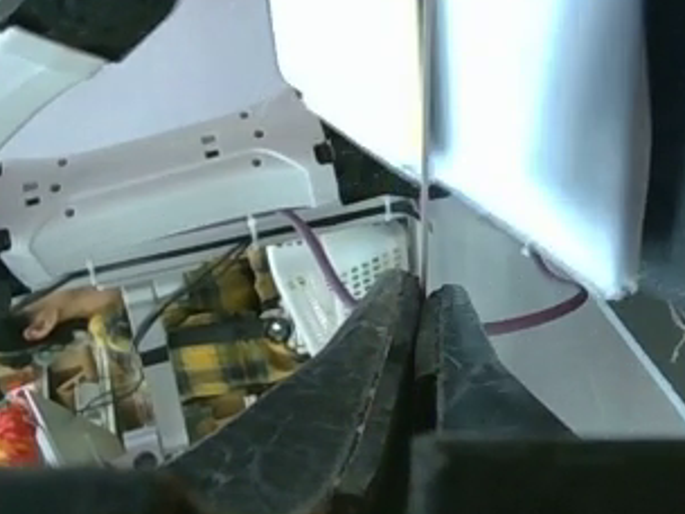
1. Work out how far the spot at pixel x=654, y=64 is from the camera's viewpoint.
Approx. 154 mm
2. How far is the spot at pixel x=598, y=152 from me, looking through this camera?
Approx. 164 mm
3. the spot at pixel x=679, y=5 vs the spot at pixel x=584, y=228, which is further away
The spot at pixel x=584, y=228
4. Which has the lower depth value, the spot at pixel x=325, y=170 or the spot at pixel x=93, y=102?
The spot at pixel x=325, y=170
